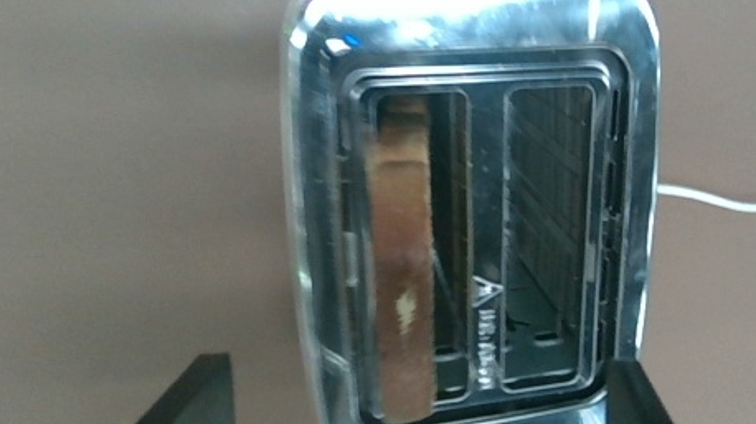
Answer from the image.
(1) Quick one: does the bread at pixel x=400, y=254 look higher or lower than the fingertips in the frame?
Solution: higher
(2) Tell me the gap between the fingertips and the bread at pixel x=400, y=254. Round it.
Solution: around 6 centimetres
